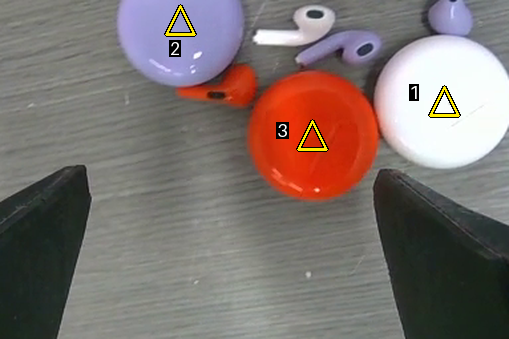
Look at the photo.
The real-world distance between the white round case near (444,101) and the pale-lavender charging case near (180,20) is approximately 101 mm.
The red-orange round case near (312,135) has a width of 48 mm.
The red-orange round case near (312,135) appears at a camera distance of 192 mm.
